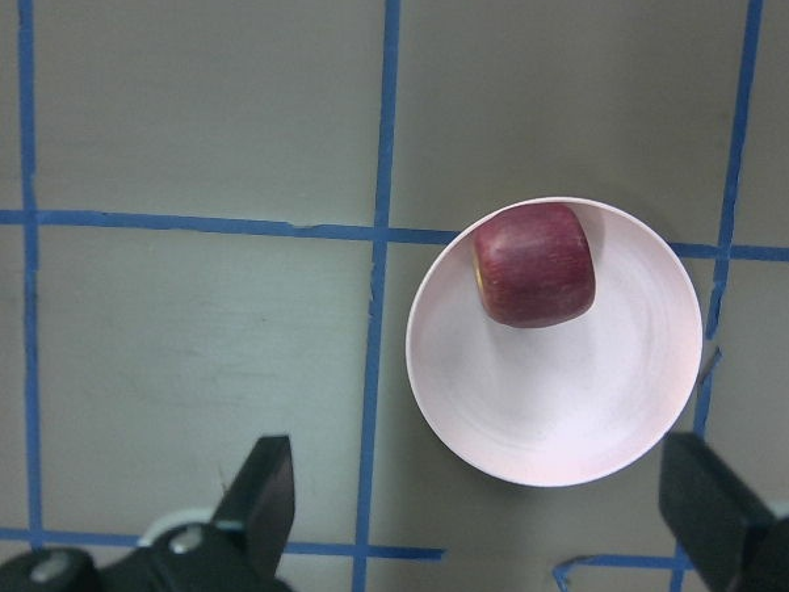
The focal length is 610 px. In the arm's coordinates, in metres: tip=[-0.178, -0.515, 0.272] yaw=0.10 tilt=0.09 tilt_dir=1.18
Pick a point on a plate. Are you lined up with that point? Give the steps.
Plate: pixel (566, 410)
Spot straight below the gripper: (441, 309)
Offset right in the picture ≈ 0.088 m
Offset up in the picture ≈ -0.076 m
Picture right, in the arm's axes = (cos(yaw), sin(yaw)) = (cos(0.10), sin(0.10)) = (0.995, 0.100)
Picture up, in the arm's axes = (-sin(yaw), cos(yaw)) = (-0.100, 0.995)
Move = offset right × picture right + offset up × picture up = 0.088 × (0.995, 0.100) + (-0.076) × (-0.100, 0.995) = (0.095, -0.067) m
Target = tip + move = (-0.178, -0.515) + (0.095, -0.067) = (-0.083, -0.582) m
Distance to move = √(0.095² + (-0.067)²) = 0.116 m
Lined up (within 0.02 m)? 0.116 ≥ 0.02, so no
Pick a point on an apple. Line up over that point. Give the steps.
Apple: pixel (534, 267)
Spot straight below the gripper: (441, 309)
Offset right in the picture ≈ 0.051 m
Offset up in the picture ≈ 0.032 m
Picture right, in the arm's axes = (cos(yaw), sin(yaw)) = (cos(0.10), sin(0.10)) = (0.995, 0.100)
Picture up, in the arm's axes = (-sin(yaw), cos(yaw)) = (-0.100, 0.995)
Move = offset right × picture right + offset up × picture up = 0.051 × (0.995, 0.100) + 0.032 × (-0.100, 0.995) = (0.048, 0.037) m
Target = tip + move = (-0.178, -0.515) + (0.048, 0.037) = (-0.130, -0.478) m
Distance to move = √(0.048² + 0.037²) = 0.061 m
Lined up to begin with (within 0.02 m)? 0.061 ≥ 0.02, so no
